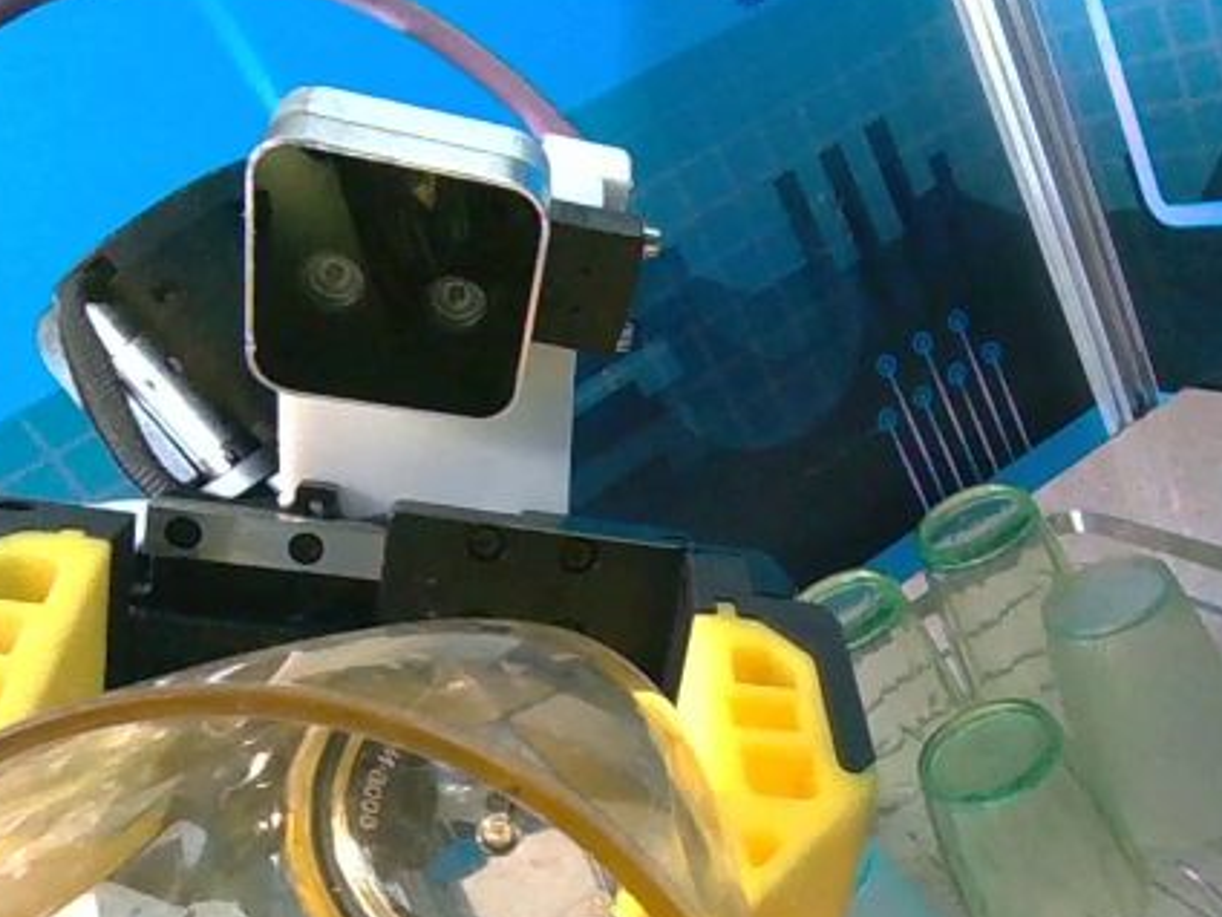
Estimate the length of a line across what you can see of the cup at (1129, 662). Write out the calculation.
True size ≈ 13.1 cm
Edge pixels: (1088, 565), (1207, 840)
Size in pixels = √((1207 − 1088)² + (840 − 565)²) = 300 px
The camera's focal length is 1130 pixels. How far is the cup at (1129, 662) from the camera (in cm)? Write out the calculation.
Distance = focal length × true size ÷ size in pixels = 1130 × 13.1 ÷ 300 = 49.3 cm
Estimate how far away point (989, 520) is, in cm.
53.3
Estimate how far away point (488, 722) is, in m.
0.089
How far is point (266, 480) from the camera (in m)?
0.243
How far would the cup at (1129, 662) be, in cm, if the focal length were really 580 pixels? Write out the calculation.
Distance = focal length × true size ÷ size in pixels = 580 × 13.1 ÷ 300 = 25.3 cm
